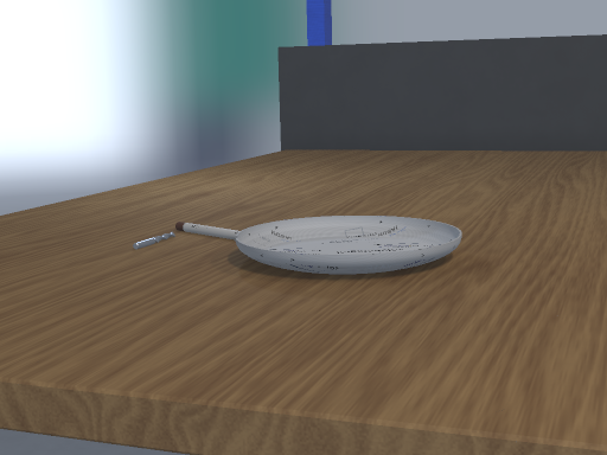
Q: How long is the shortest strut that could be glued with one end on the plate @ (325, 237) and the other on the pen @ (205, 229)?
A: 1.1 centimetres
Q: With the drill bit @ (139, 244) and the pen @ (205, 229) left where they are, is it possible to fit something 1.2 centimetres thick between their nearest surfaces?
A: Yep
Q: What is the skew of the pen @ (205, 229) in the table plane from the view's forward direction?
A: 45 deg
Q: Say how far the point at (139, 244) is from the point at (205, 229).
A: 8.4 centimetres
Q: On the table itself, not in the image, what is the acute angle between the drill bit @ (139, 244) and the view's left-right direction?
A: 66 deg
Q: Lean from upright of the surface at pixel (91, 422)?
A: 0 deg
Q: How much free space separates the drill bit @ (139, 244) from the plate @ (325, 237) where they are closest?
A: 10.6 centimetres
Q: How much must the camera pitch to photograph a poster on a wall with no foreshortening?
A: 10 deg
